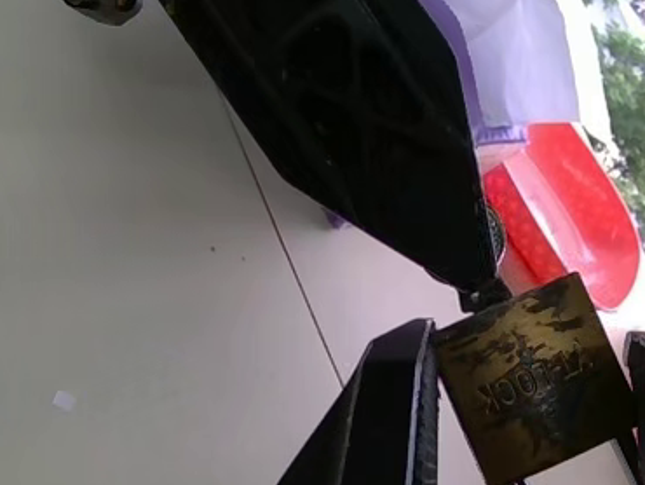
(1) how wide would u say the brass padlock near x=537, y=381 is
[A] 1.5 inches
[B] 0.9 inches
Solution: [B] 0.9 inches
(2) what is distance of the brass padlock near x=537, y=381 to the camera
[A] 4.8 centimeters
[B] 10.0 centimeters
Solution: [B] 10.0 centimeters
